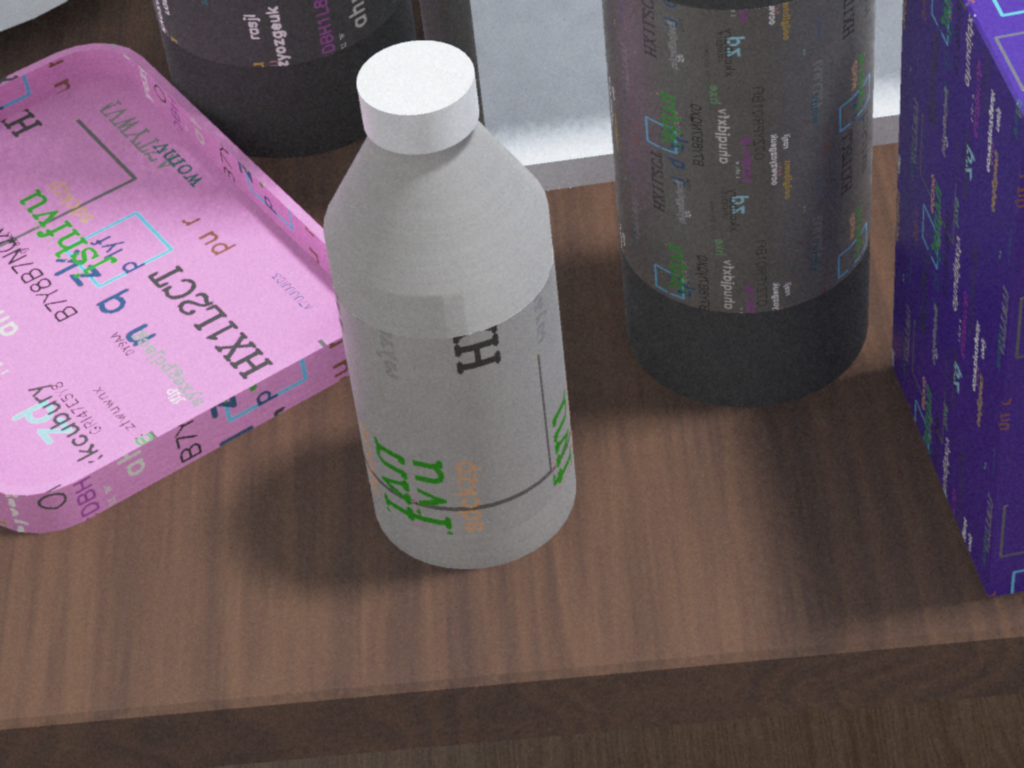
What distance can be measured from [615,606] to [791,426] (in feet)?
0.28

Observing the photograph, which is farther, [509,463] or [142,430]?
[142,430]

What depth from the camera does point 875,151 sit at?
0.84m

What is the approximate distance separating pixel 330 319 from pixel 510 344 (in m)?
0.14

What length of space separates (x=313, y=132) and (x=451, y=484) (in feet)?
0.66

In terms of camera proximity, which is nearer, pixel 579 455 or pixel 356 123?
pixel 579 455

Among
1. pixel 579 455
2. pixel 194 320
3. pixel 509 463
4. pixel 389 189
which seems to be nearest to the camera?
pixel 389 189

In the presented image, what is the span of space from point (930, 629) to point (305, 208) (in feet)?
0.89

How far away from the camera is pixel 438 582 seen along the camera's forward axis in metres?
0.72

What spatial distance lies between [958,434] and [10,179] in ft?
1.15

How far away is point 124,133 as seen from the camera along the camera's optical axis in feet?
2.87

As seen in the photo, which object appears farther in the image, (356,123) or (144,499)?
(356,123)

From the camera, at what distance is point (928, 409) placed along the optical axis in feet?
2.39

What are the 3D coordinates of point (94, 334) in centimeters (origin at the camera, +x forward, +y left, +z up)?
(80.4, 13.4, 1.6)

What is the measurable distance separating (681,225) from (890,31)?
0.614ft

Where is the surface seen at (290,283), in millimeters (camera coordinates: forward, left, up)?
(813, 72, 33)

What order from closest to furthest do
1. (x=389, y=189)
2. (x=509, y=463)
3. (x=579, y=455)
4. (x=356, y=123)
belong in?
(x=389, y=189) → (x=509, y=463) → (x=579, y=455) → (x=356, y=123)

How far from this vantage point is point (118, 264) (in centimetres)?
82.7

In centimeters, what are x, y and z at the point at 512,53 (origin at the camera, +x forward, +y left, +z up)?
(87.4, 0.0, 11.6)

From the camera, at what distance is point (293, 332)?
79.7 cm

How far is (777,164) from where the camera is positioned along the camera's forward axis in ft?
2.27

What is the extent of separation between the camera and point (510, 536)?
28.27 inches

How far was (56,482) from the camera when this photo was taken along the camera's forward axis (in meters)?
0.74
